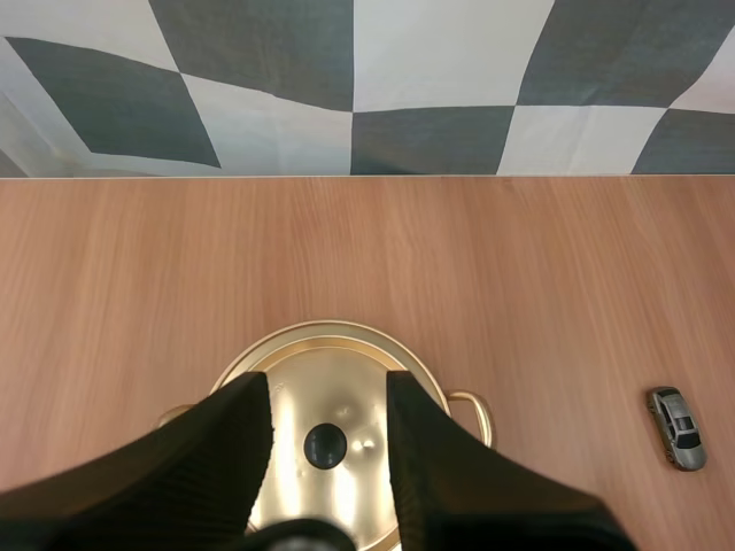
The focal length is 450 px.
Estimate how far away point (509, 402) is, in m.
0.385
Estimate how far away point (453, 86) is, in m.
0.400
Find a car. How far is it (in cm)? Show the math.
Position in the image: (677, 428)
Endpoints: (660, 435), (695, 422)
Span in the image = sqrt((695 - 660)^2 + (435 - 422)^2) = 37 px
True span ≈ 2.9 cm
Depth = focal length * true span / span in the image = 450 * 2.9 / 37 = 35.3 cm
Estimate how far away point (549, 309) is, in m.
0.423
